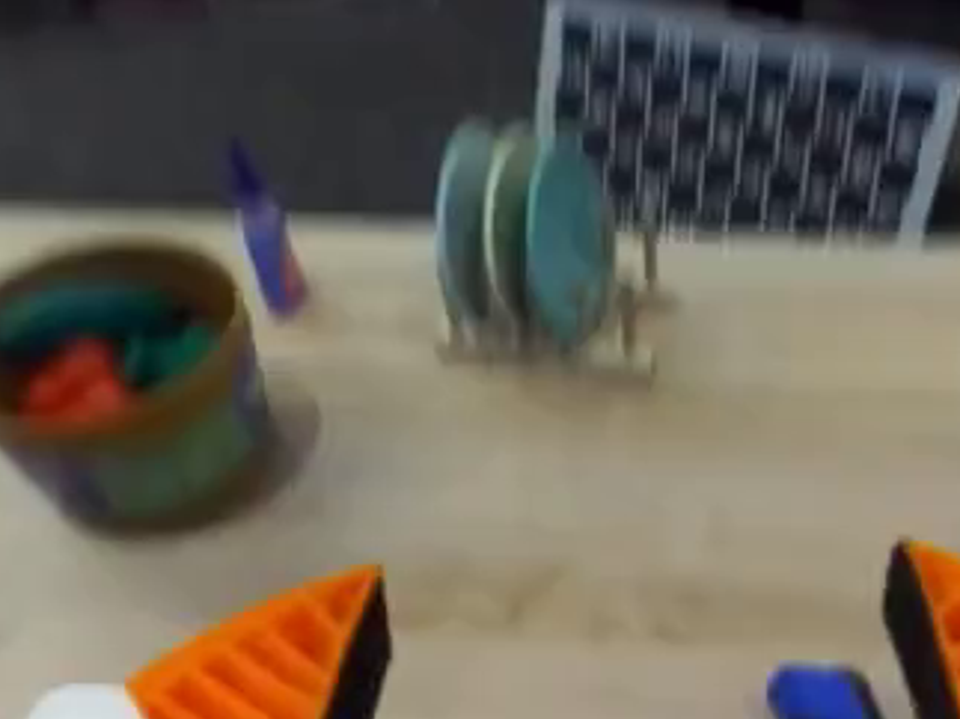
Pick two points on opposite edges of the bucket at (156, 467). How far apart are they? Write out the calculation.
True size ≈ 14.7 cm
Edge pixels: (73, 251), (141, 528)
Size in pixels = √((141 − 73)² + (528 − 251)²) = 285 px
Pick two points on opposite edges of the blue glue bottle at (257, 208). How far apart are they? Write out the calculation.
True size ≈ 10.0 cm
Edge pixels: (234, 140), (291, 309)
Size in pixels = √((291 − 234)² + (309 − 140)²) = 178 px
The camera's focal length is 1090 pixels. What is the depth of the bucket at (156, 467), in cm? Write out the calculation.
Depth = focal length × true size / size in pixels = 1090 × 14.7 / 285 = 56.2 cm
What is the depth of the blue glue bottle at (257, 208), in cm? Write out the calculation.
Depth = focal length × true size / size in pixels = 1090 × 10.0 / 178 = 61.2 cm
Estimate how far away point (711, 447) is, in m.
0.590
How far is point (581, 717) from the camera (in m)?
0.488
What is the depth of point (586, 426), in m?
0.601
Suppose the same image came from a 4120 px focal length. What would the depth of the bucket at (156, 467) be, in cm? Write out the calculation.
Depth = focal length × true size / size in pixels = 4120 × 14.7 / 285 = 212.5 cm
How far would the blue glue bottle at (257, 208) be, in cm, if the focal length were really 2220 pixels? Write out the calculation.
Depth = focal length × true size / size in pixels = 2220 × 10.0 / 178 = 124.7 cm
